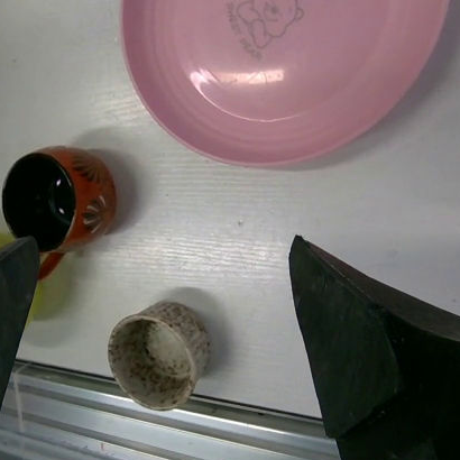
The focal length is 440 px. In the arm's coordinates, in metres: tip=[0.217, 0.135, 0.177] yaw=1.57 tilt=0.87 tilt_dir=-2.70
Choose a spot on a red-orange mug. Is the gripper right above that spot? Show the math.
Red-orange mug: at (60, 189)
Spot straight below the gripper: (285, 197)
Offset right in the picture ≈ -0.183 m
Offset up in the picture ≈ -0.001 m
Picture right, in the arm's axes = (cos(yaw), sin(yaw)) = (cos(1.57), sin(1.57)) = (0.001, 1.000)
Picture up, in the arm's axes = (-sin(yaw), cos(yaw)) = (-1.000, 0.001)
Move = offset right × picture right + offset up × picture up = -0.183 × (0.001, 1.000) + (-0.001) × (-1.000, 0.001) = (0.001, -0.183) m
Target = tip + move = (0.217, 0.135) + (0.001, -0.183) = (0.218, -0.048) m
Distance to move = √(0.001² + (-0.183)²) = 0.183 m
Lined up (within 0.02 m)? 0.183 ≥ 0.02, so no
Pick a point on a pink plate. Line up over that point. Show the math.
Pink plate: at (274, 40)
Spot straight below the gripper: (285, 197)
Offset right in the picture ≈ -0.008 m
Offset up in the picture ≈ 0.102 m
Picture right, in the arm's axes = (cos(yaw), sin(yaw)) = (cos(1.57), sin(1.57)) = (0.001, 1.000)
Picture up, in the arm's axes = (-sin(yaw), cos(yaw)) = (-1.000, 0.001)
Move = offset right × picture right + offset up × picture up = -0.008 × (0.001, 1.000) + 0.102 × (-1.000, 0.001) = (-0.102, -0.008) m
Target = tip + move = (0.217, 0.135) + (-0.102, -0.008) = (0.115, 0.127) m
Distance to move = √((-0.102)² + (-0.008)²) = 0.102 m
Lined up to begin with (within 0.02 m)? 0.102 ≥ 0.02, so no
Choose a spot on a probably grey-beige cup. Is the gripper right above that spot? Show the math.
Probably grey-beige cup: at (159, 346)
Spot straight below the gripper: (285, 197)
Offset right in the picture ≈ -0.095 m
Offset up in the picture ≈ -0.123 m
Picture right, in the arm's axes = (cos(yaw), sin(yaw)) = (cos(1.57), sin(1.57)) = (0.001, 1.000)
Picture up, in the arm's axes = (-sin(yaw), cos(yaw)) = (-1.000, 0.001)
Move = offset right × picture right + offset up × picture up = -0.095 × (0.001, 1.000) + (-0.123) × (-1.000, 0.001) = (0.123, -0.095) m
Target = tip + move = (0.217, 0.135) + (0.123, -0.095) = (0.340, 0.040) m
Distance to move = √(0.123² + (-0.095)²) = 0.155 m
Lined up (within 0.02 m)? 0.155 ≥ 0.02, so no
